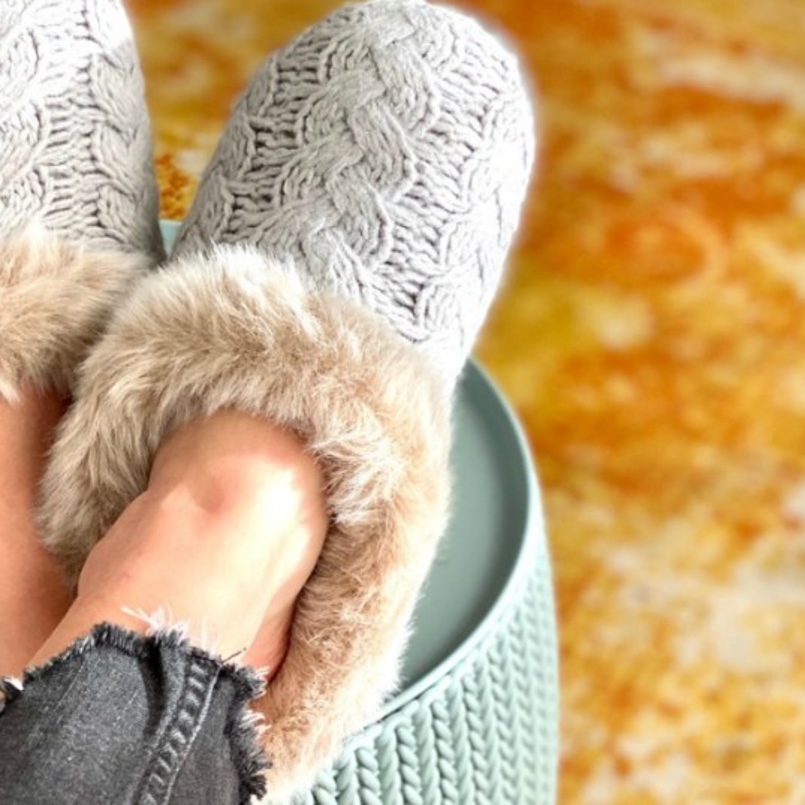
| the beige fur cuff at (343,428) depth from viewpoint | 0.760 metres |
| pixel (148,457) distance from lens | 0.809 metres |
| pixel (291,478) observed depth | 0.771 metres |
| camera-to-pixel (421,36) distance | 0.861 metres |
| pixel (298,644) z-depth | 0.799 metres |
